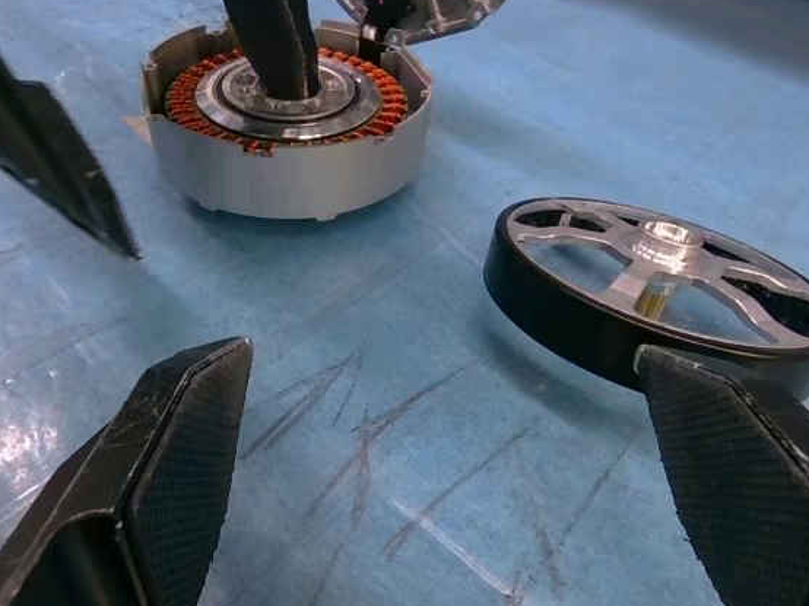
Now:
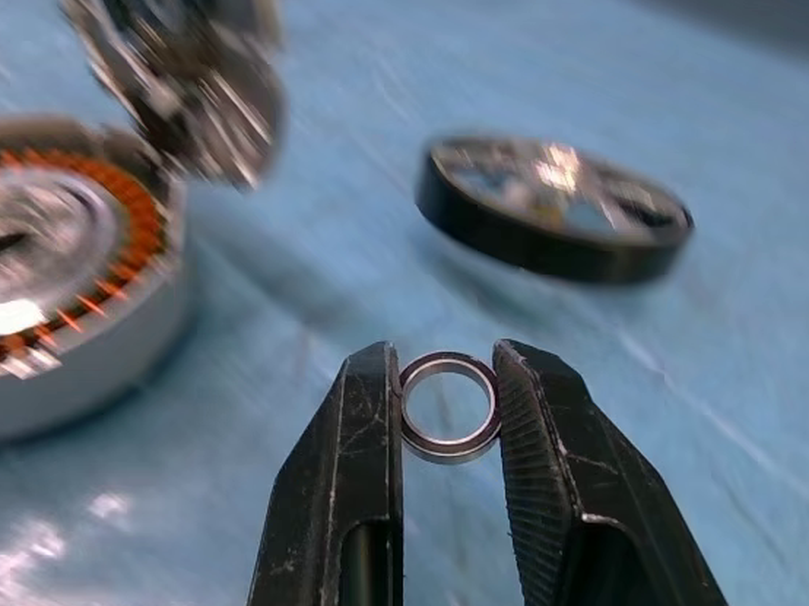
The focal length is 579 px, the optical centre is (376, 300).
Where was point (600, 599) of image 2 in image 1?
on the gripper
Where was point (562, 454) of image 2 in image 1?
on the gripper
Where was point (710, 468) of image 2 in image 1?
out of view
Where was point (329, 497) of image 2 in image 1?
on the gripper
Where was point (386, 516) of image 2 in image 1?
on the gripper
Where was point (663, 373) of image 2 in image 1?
hidden
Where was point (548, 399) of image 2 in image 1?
on the gripper
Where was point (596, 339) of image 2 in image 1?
hidden
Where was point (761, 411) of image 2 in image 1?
out of view
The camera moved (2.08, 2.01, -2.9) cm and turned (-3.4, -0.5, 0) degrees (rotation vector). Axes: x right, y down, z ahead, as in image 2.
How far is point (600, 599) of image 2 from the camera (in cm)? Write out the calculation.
In image 1: it moves with the camera, so can't triangulate
Depth by eye ~ 6.2 cm
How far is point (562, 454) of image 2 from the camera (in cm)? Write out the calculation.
In image 1: it moves with the camera, so can't triangulate
Depth by eye ~ 6.7 cm
